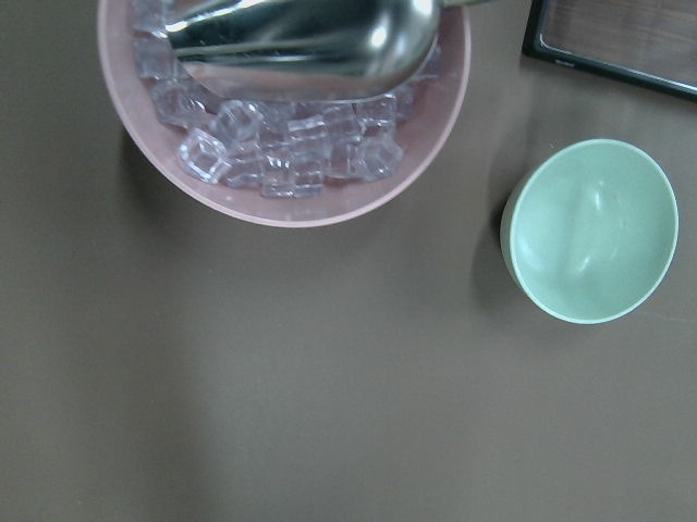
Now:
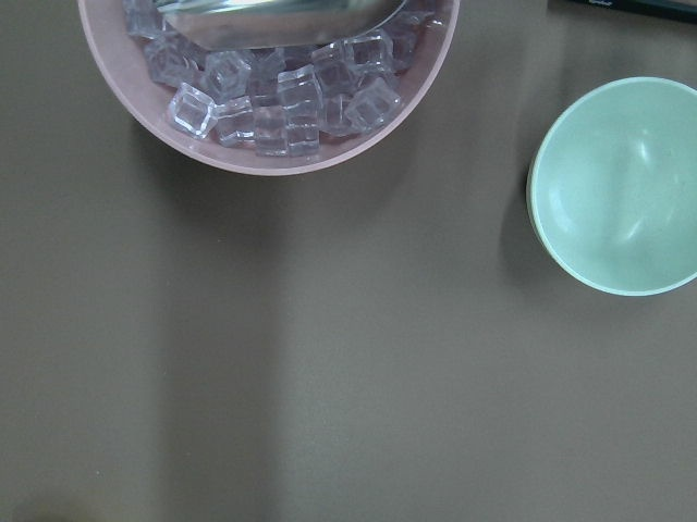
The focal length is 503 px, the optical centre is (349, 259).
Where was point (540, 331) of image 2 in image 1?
[503, 349]
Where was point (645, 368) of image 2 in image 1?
[586, 378]
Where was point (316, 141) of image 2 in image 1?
[320, 185]
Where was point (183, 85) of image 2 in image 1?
[196, 131]
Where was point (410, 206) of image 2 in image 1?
[394, 239]
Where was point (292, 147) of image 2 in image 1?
[297, 189]
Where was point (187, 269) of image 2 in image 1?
[179, 298]
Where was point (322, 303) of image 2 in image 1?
[312, 330]
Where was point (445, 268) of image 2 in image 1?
[424, 295]
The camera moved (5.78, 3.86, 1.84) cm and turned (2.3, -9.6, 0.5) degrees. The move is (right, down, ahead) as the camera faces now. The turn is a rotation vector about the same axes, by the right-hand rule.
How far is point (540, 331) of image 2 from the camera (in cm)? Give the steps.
Match in image 1: (503, 349)
Lens distortion: small
With the camera's turn undone = (503, 349) rotated by (-2.3, 9.6, -0.5) degrees = (604, 375)
Disparity in x = 604 - 540 = 64 px
Pixels from centre = 604 - 349 = 255 px
Depth = (focal length * move right - pixels from centre * move ahead) / disparity = (503 * 5.78 - 255 * 1.84) / 64 = (2907.34 - 469.2) / 64 = 2438.14 / 64 = 38.1 cm
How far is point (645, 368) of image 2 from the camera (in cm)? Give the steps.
Match in image 1: (586, 378)
Lens distortion: small
With the camera's turn undone = (586, 378) rotated by (-2.3, 9.6, -0.5) degrees = (704, 410)
Disparity in x = 704 - 645 = 59 px
Pixels from centre = 704 - 349 = 355 px
Depth = (focal length * move right - pixels from centre * move ahead) / disparity = (503 * 5.78 - 355 * 1.84) / 59 = (2907.34 - 653.2) / 59 = 2254.14 / 59 = 38.2 cm
